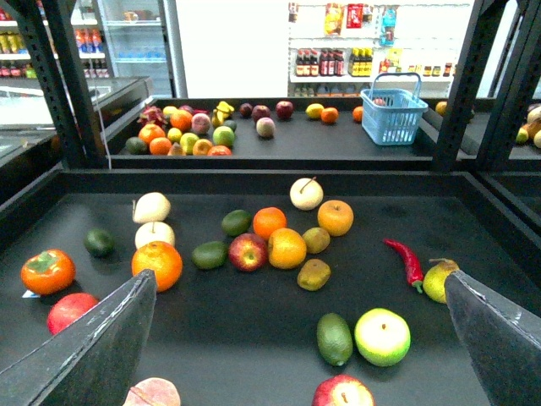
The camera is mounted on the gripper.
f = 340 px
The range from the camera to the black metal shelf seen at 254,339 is 0.575 m.
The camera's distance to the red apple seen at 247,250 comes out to 0.694 m.
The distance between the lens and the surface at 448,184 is 0.977 m.
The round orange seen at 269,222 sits 0.781 m from the camera.
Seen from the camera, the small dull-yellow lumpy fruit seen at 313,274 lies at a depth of 0.660 m.
